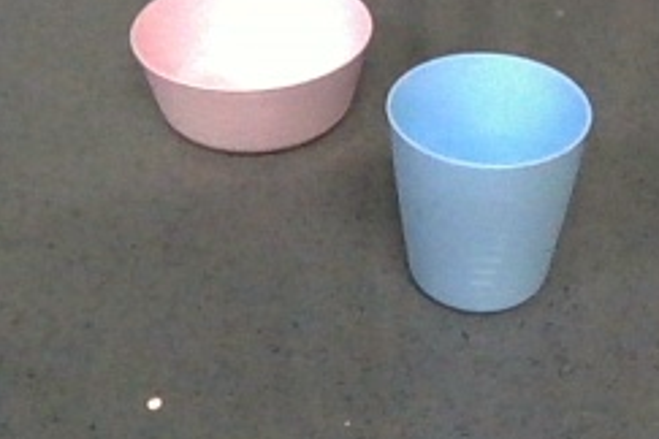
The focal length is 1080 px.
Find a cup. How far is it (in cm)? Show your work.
Position in the image: (492, 126)
Edges: (489, 55), (489, 310)
Size in the image = 310 - 55 = 255 px
Physical size ≈ 10.2 cm
Distance from the camera = focal length × physical size / size in the image = 1080 × 10.2 / 255 = 43.2 cm
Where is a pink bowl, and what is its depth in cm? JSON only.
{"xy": [250, 55], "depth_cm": 59.4}
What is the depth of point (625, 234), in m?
0.470
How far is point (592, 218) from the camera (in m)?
0.479
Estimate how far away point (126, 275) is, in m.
0.452
